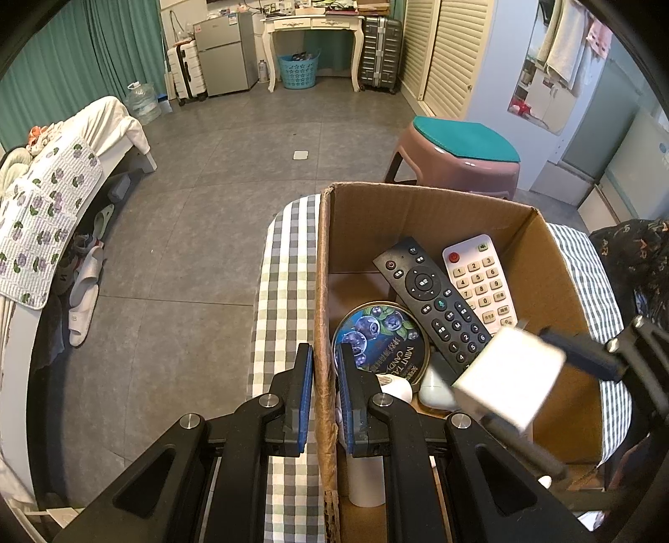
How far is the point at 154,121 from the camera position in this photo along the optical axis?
1660mm

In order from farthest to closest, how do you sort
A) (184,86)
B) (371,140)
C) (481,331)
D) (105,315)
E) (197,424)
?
(184,86) → (371,140) → (105,315) → (481,331) → (197,424)

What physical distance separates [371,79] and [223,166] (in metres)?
1.520

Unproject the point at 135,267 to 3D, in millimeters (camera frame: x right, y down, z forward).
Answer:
(-808, -84, 881)

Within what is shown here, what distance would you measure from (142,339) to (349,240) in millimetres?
894

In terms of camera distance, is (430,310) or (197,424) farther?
(430,310)

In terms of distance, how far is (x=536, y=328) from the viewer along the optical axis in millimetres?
143

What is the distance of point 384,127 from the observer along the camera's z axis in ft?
4.523

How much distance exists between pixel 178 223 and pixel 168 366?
0.626m

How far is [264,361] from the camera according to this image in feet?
0.720

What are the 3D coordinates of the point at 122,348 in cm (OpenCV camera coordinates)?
(-75.0, 23.1, 71.7)

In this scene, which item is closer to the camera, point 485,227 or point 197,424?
point 197,424

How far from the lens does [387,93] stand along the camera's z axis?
174.1 centimetres

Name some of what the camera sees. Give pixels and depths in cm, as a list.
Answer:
- white remote (481, 280): 17.8 cm
- round candy tin (381, 338): 17.0 cm
- black remote (435, 305): 16.3 cm
- checked cloth (284, 267): 26.4 cm

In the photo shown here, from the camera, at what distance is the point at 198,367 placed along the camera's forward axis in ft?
2.322

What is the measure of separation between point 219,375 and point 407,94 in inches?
92.18

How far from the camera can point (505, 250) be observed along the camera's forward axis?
18.9 cm

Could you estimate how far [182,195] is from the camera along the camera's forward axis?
1076 mm
